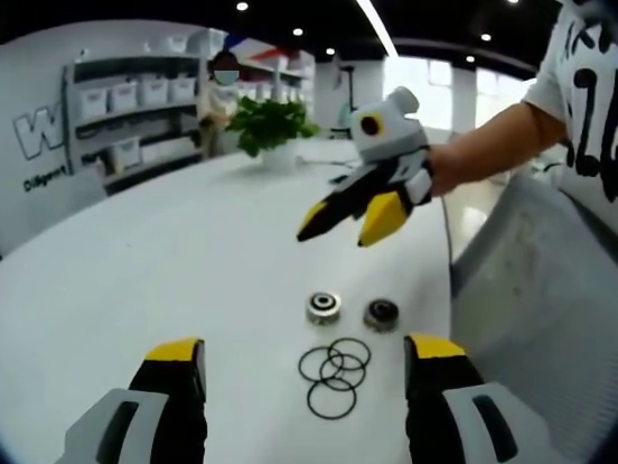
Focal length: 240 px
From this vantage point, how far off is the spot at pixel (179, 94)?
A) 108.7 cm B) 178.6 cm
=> B)
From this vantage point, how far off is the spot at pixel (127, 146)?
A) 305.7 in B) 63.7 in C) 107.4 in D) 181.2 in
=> B)
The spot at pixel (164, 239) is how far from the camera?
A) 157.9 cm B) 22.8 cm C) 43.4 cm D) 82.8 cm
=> C)
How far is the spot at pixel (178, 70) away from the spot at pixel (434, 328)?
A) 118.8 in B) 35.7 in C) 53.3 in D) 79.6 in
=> A)
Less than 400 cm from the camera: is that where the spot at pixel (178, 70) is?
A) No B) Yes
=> B)
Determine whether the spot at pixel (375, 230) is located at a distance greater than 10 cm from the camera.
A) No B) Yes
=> B)
